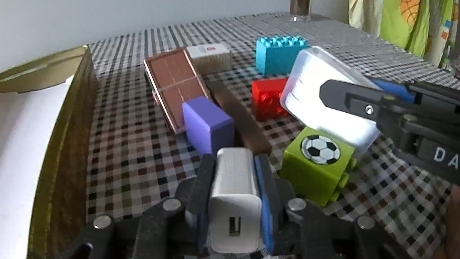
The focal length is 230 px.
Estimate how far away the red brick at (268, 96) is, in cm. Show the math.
Real size ≈ 3.7 cm
Endpoints: (268, 78), (270, 119)
Apparent size = √((270 - 268)² + (119 - 78)²) = 41 px
Depth = focal length × real size / apparent size = 230 × 3.7 / 41 = 20.8 cm
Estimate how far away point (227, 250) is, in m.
0.090
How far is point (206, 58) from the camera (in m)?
0.271
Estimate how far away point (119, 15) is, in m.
0.441
